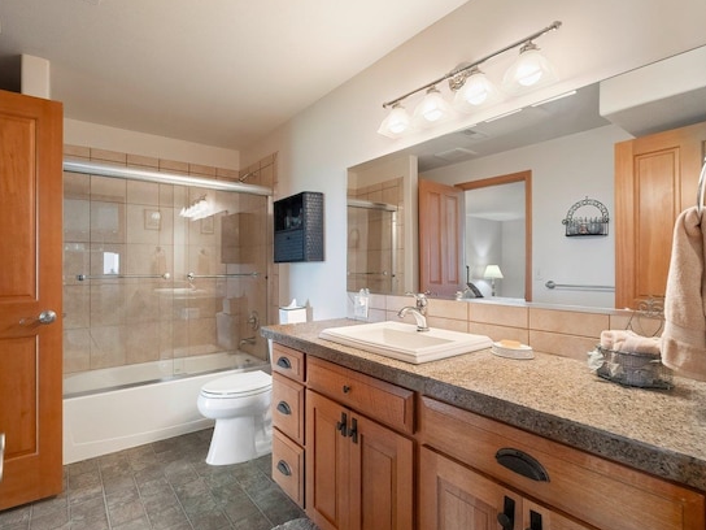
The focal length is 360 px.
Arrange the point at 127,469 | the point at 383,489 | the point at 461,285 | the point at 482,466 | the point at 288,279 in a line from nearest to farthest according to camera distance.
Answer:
the point at 482,466
the point at 383,489
the point at 461,285
the point at 127,469
the point at 288,279

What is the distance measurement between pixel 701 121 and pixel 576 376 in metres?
0.80

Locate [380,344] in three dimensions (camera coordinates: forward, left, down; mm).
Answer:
(1320, -97, 291)

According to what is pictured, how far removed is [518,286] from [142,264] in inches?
117

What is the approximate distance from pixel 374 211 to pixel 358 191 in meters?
0.19

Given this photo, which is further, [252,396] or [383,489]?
[252,396]

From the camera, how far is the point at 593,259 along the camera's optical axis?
1.32m

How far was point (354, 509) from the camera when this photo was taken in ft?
4.32

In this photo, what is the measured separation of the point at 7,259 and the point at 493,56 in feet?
8.04

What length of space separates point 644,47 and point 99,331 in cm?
369

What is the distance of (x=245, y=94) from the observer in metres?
2.43

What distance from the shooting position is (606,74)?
4.13 feet

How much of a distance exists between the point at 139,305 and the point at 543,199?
10.2 feet

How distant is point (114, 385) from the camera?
2.67m

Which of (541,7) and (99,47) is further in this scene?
(99,47)

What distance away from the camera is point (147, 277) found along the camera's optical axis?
305cm

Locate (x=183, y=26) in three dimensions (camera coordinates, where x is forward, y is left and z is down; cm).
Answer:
(173, 85, -119)

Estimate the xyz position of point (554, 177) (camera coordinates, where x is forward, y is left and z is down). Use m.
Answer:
(1.42, -0.76, -0.34)

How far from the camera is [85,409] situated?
85.7 inches

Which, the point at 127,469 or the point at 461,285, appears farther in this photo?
the point at 127,469

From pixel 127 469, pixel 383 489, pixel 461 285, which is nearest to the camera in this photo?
pixel 383 489

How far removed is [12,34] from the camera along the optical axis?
68.1 inches

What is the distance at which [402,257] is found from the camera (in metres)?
1.95
